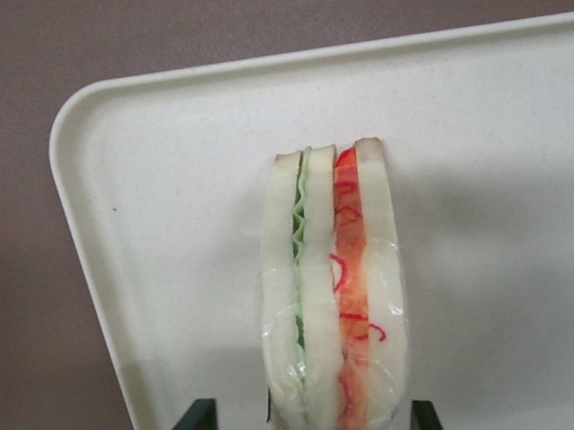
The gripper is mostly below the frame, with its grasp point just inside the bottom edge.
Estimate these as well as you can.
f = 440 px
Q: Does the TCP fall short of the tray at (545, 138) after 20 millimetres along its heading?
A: yep
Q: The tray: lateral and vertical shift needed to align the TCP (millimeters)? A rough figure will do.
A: right by 97 millimetres / up by 106 millimetres
